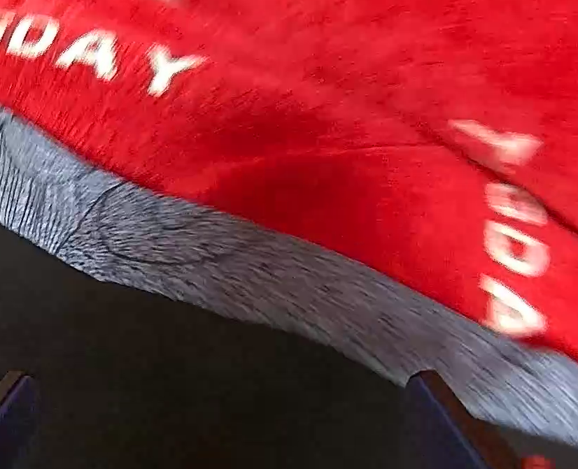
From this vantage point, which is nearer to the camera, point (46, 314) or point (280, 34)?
point (46, 314)

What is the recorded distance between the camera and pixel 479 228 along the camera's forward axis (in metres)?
0.196

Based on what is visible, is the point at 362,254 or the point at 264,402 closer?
the point at 264,402

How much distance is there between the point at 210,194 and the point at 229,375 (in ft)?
0.257

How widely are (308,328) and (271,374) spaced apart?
2.3 cm

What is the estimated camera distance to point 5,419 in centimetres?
7.9

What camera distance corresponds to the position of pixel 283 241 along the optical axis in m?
0.180

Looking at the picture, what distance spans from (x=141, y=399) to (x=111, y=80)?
14.9cm

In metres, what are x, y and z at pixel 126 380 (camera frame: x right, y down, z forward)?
(-0.060, 0.055, 0.146)

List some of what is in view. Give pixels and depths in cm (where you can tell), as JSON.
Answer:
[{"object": "grey band", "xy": [231, 258]}, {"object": "pants", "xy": [161, 370], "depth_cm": 15.0}]

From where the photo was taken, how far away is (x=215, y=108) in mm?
195

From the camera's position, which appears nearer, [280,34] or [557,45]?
[557,45]

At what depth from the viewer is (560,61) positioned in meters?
0.132

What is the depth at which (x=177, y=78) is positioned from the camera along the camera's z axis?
7.74 inches

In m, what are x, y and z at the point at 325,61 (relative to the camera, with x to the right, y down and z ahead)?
(0.019, -0.083, 0.197)

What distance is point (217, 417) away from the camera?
14.3cm

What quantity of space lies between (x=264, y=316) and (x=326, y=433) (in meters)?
0.051

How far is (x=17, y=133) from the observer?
17.3cm
